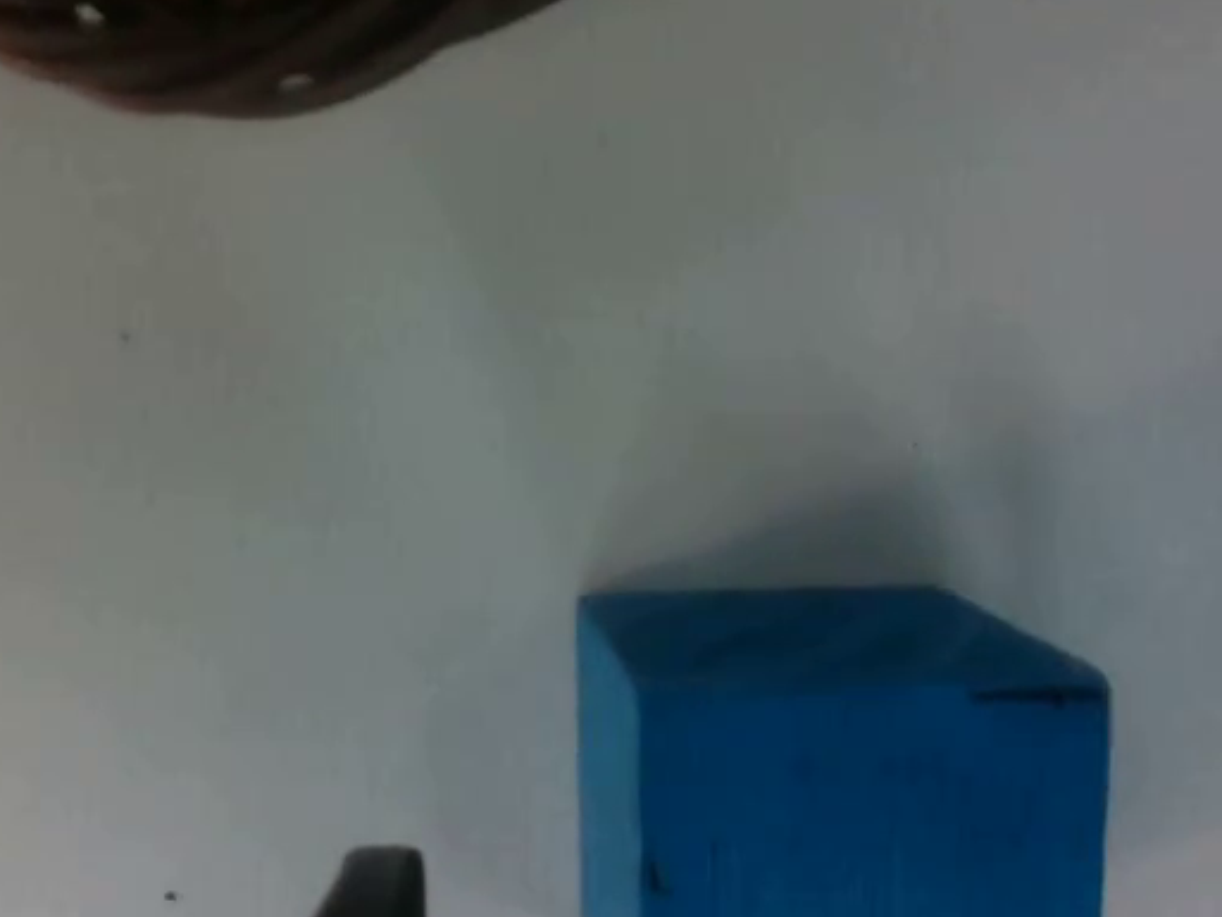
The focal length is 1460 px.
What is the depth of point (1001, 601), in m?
0.198
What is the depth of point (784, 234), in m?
0.190
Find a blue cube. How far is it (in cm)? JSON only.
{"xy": [844, 834], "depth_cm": 15.1}
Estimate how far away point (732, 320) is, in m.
0.192
